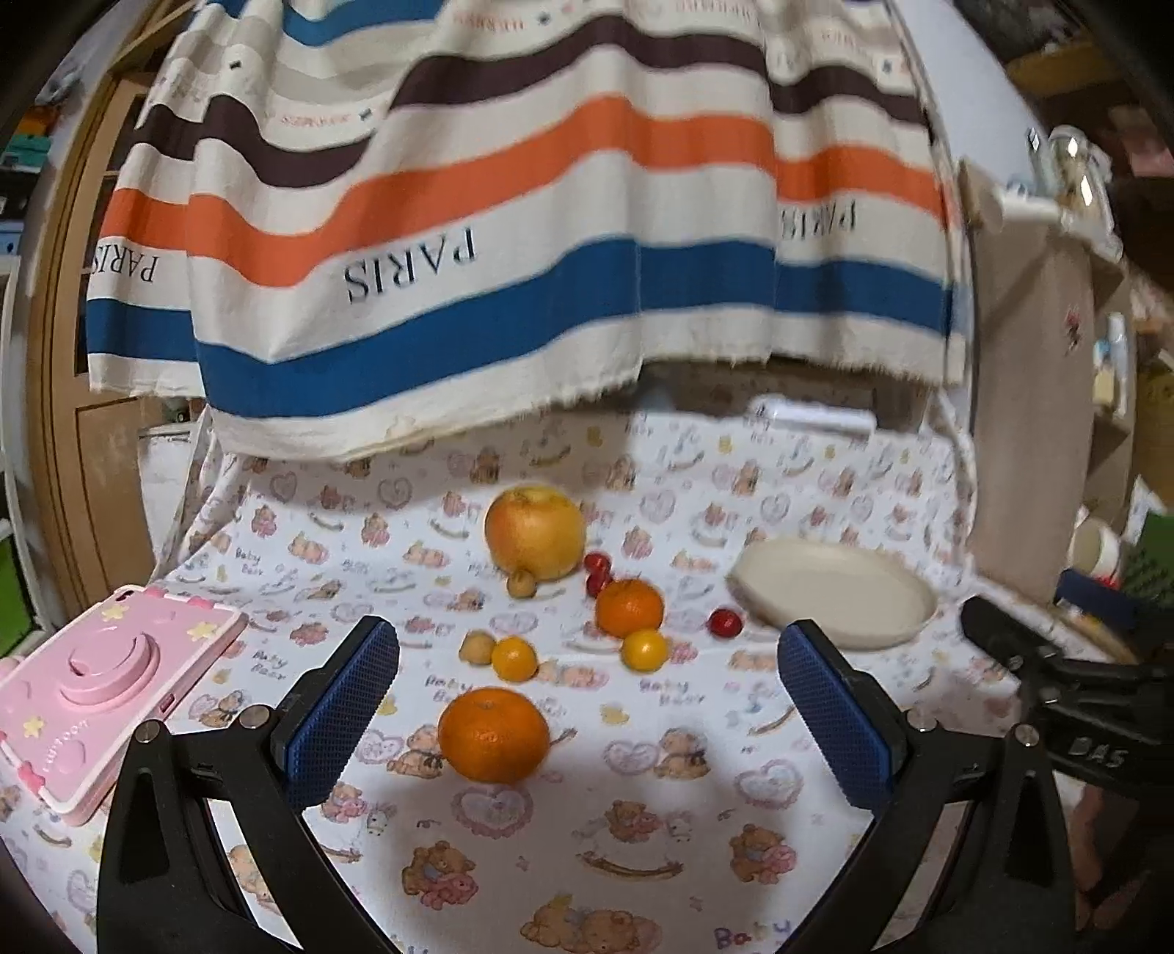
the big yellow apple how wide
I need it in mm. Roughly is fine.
86 mm

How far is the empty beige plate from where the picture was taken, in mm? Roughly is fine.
360 mm

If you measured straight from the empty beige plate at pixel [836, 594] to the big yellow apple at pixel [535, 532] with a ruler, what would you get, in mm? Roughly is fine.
278 mm

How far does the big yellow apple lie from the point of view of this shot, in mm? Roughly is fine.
360 mm

